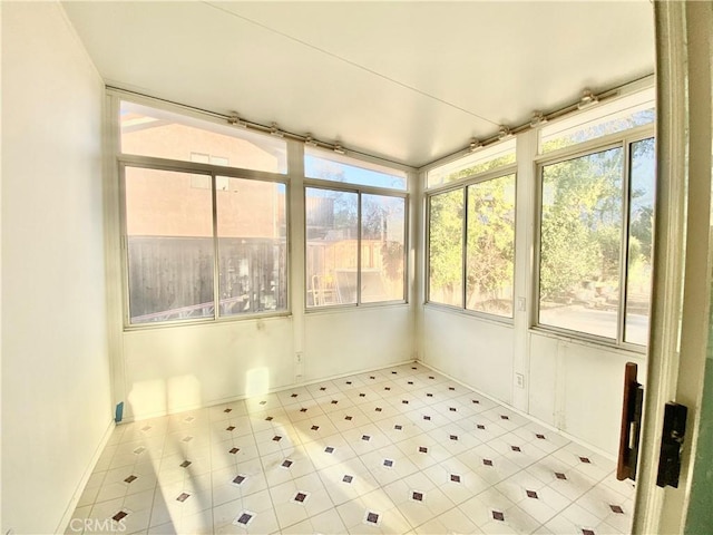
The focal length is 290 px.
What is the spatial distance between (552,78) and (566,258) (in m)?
1.48

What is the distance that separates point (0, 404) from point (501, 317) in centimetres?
368

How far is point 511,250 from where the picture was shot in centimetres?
309

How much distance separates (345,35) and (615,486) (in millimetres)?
3572

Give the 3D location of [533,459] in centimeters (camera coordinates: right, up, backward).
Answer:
(140, -153, -229)

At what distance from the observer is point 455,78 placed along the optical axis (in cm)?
225

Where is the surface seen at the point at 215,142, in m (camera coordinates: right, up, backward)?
(-1.51, 1.34, -3.09)

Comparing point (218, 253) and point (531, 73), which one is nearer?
point (531, 73)

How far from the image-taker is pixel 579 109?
240 cm

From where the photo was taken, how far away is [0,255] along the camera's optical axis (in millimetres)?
1245

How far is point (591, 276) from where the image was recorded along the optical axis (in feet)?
8.17

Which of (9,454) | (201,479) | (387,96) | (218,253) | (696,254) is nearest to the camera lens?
(696,254)

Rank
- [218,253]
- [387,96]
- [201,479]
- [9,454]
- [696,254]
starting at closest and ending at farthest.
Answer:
[696,254]
[9,454]
[201,479]
[387,96]
[218,253]

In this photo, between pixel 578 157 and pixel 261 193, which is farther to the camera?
pixel 261 193

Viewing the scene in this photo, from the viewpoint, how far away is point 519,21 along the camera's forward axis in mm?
1688

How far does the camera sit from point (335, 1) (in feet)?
5.32

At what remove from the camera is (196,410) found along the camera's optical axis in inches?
118

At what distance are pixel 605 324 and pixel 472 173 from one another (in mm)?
2086

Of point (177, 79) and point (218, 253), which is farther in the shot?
point (218, 253)

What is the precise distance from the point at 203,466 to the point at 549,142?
410cm

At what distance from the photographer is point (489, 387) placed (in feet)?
10.8

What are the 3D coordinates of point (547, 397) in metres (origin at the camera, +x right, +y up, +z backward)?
(1.80, -1.22, -2.72)

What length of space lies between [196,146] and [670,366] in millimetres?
3622
